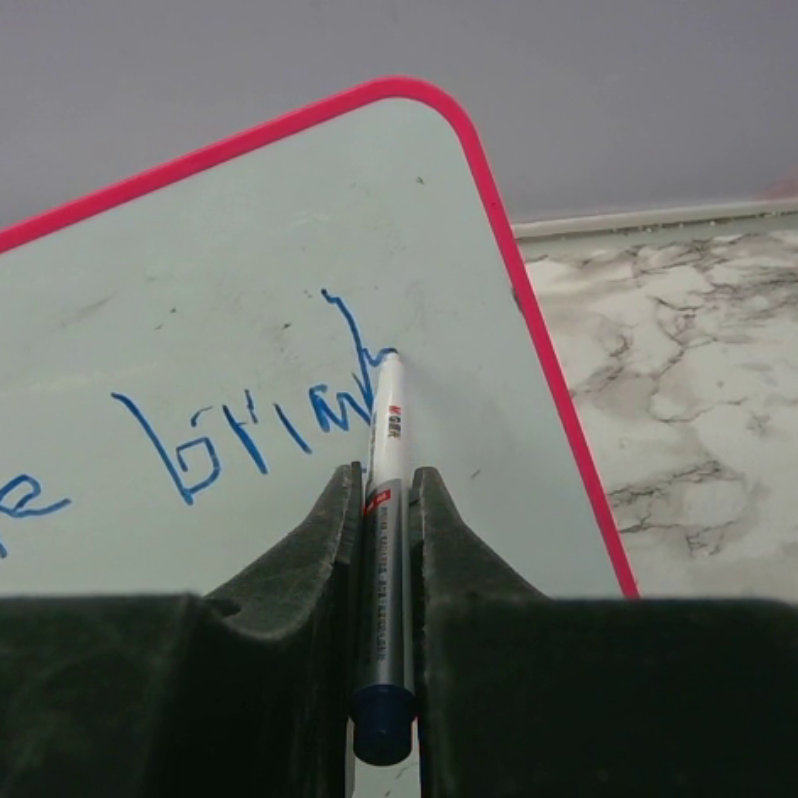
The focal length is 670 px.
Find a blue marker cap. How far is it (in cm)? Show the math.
Location: (381, 709)
Endpoints: (383, 685), (383, 765)
Size in the image = 765 - 685 = 80 px
Physical size: about 1.0 cm
Distance from the camera = focal length * physical size / size in the image = 670 * 1.0 / 80 = 8.4 cm
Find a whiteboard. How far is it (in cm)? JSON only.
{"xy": [125, 382], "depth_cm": 20.1}
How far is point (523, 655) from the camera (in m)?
0.033
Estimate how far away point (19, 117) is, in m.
0.458
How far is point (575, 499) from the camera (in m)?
0.224
